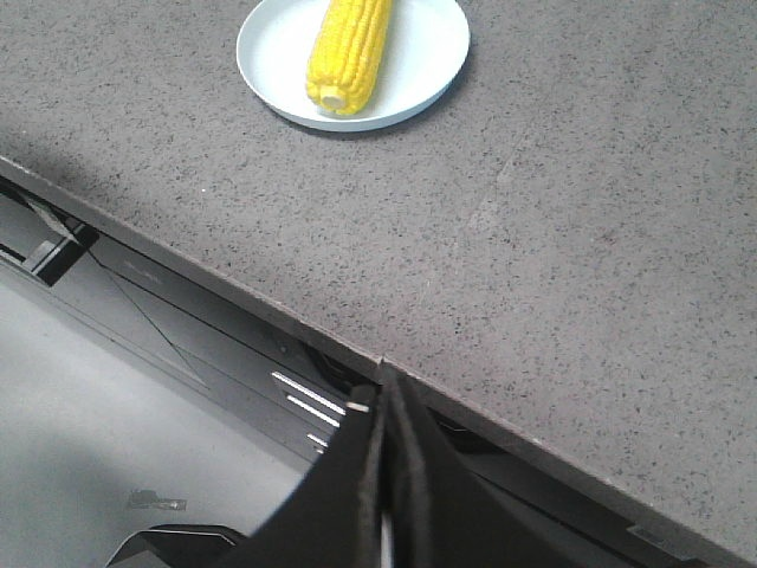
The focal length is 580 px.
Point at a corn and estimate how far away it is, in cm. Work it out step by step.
Pixel: (345, 58)
Opposite edges: (314, 44), (380, 60)
Apparent size = sqrt((380 - 314)**2 + (60 - 44)**2) = 68 px
Real size ~ 5.0 cm
Distance from the camera = focal length * real size / apparent size = 580 * 5.0 / 68 = 42.6 cm
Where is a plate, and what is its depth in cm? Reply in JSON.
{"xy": [429, 34], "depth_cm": 48.4}
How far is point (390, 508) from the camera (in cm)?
9.5
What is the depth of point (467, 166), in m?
0.42
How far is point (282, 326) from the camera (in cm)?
38.7
